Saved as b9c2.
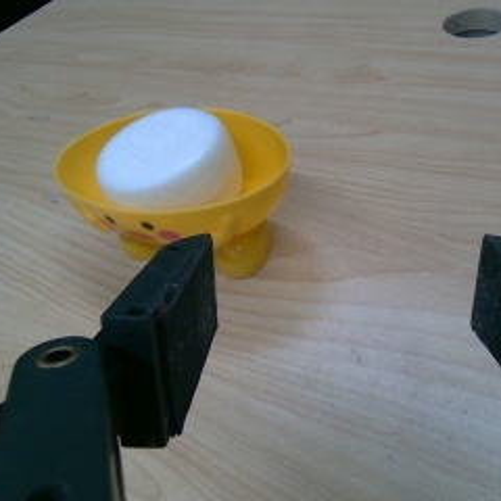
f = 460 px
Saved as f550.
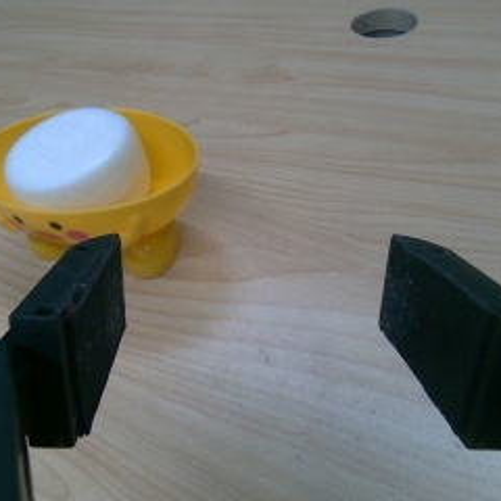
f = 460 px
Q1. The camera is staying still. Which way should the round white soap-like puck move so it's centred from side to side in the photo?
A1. right

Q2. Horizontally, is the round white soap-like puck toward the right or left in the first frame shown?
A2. left

